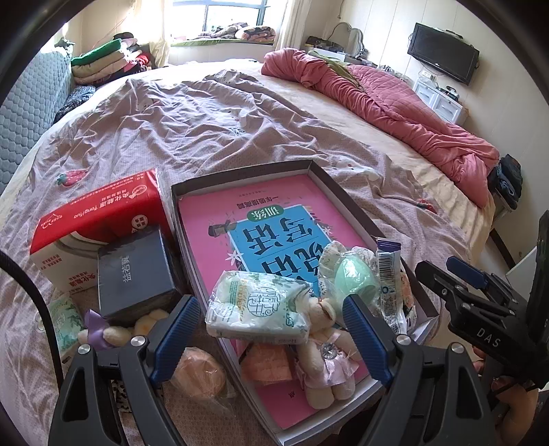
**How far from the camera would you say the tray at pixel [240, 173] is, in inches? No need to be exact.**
Looks like 11 in.

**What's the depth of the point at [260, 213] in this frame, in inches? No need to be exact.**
Roughly 11 in from the viewpoint.

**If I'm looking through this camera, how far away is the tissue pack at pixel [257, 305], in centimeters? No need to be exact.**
Roughly 15 cm.

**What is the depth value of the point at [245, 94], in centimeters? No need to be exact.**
51 cm or so.

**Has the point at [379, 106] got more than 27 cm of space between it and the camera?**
Yes

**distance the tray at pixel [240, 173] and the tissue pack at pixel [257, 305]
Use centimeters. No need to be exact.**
Approximately 20 cm.

